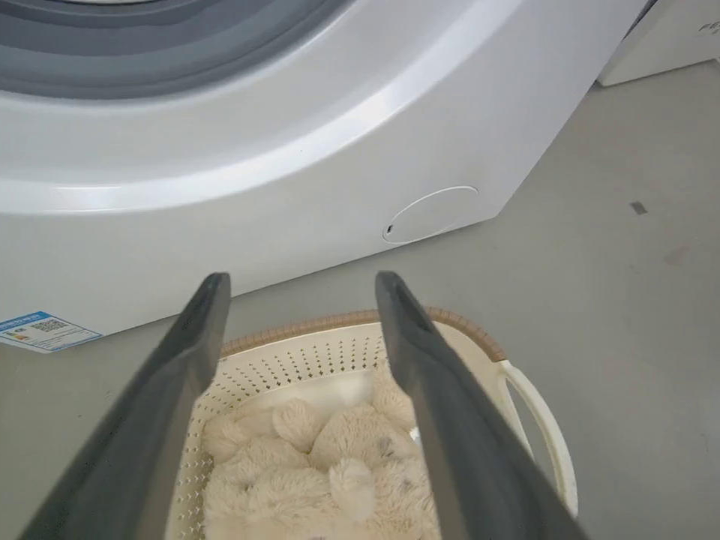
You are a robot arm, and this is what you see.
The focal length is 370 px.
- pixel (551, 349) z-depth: 47 centimetres.
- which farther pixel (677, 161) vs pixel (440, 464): Pixel (677, 161).
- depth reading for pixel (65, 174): 22 centimetres.
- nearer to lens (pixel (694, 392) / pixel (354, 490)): Pixel (354, 490).
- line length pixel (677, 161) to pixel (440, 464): 73 centimetres.
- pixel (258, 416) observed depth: 36 centimetres.
